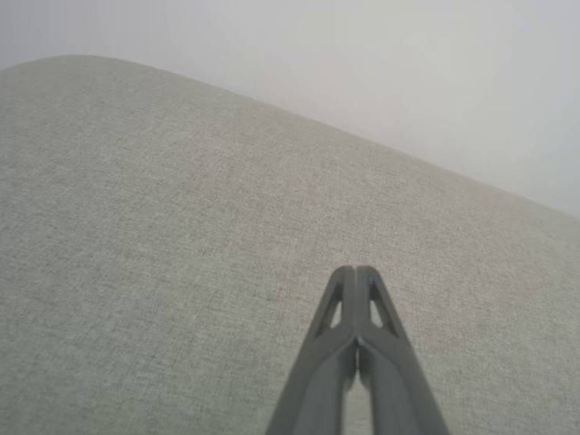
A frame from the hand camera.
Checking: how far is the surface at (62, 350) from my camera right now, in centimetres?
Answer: Around 18.6 centimetres.
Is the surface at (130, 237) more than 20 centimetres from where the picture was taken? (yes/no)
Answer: Yes.
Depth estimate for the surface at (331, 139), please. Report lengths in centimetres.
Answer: Around 42.8 centimetres.
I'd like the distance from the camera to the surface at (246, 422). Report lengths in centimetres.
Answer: Around 17.6 centimetres.
